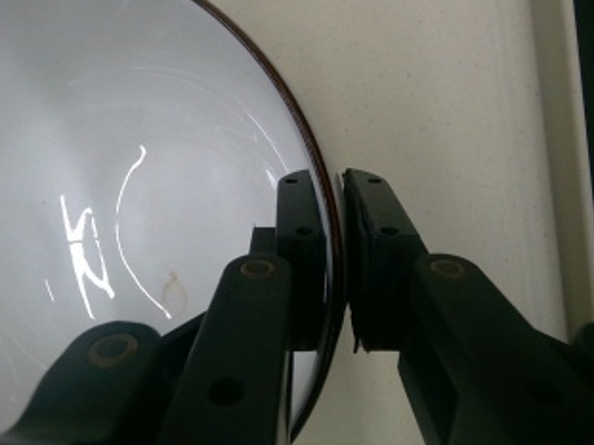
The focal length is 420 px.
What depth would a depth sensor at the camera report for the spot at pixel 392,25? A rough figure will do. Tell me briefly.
Roughly 5 inches from the viewpoint.
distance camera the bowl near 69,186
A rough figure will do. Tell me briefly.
Roughly 6 inches from the viewpoint.
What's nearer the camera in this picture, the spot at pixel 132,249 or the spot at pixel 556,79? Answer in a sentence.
The spot at pixel 556,79 is closer to the camera.
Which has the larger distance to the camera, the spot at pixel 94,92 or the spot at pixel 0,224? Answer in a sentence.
The spot at pixel 0,224 is farther.
